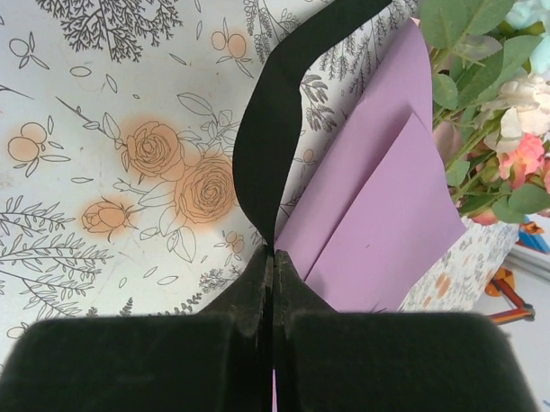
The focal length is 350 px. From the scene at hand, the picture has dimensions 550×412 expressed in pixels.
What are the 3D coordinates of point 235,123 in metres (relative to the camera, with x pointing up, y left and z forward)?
(0.045, 0.022, 0.194)

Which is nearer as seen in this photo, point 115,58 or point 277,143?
point 115,58

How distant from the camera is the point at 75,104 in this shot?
0.462 feet

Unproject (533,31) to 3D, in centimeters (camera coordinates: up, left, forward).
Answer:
(14.3, -21.2, 29.2)

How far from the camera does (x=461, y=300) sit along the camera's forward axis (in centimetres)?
68.0

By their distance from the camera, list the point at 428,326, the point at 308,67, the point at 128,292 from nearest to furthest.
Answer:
the point at 428,326
the point at 128,292
the point at 308,67

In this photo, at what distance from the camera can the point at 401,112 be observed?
0.781ft

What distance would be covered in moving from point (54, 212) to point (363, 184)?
180mm

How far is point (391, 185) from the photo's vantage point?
25.8cm

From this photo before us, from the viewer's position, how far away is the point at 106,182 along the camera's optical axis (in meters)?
0.16

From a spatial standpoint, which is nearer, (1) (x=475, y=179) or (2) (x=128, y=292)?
(2) (x=128, y=292)

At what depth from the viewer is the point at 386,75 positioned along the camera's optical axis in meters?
0.23

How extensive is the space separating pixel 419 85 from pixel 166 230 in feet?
0.62

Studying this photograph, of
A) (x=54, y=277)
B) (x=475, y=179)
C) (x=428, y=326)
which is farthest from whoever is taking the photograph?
(x=475, y=179)

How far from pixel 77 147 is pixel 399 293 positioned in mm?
339

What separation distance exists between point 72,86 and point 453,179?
0.34 meters

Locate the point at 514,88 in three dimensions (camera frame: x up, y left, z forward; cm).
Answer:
(10.3, -21.1, 31.1)

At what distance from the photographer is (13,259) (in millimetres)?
146

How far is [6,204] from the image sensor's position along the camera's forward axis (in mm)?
138

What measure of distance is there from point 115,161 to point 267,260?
8.6 centimetres

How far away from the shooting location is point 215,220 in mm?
211

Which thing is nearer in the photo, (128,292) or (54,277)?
(54,277)

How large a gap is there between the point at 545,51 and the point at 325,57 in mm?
222
